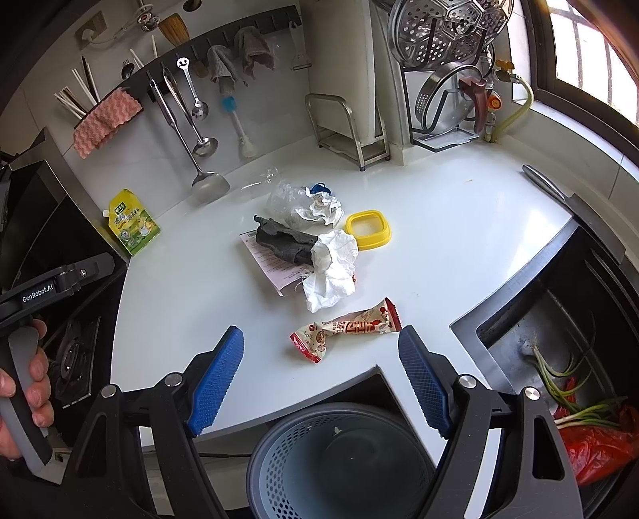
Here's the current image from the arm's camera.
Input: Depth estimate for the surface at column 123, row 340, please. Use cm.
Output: 38 centimetres
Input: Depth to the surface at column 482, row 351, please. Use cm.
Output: 22 centimetres
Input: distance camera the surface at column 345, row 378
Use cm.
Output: 25 centimetres
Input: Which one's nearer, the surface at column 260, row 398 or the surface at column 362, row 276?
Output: the surface at column 260, row 398
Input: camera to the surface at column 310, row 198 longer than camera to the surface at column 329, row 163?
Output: no
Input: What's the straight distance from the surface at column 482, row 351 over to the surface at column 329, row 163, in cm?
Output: 52 centimetres
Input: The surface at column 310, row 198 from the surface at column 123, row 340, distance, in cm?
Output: 49 centimetres
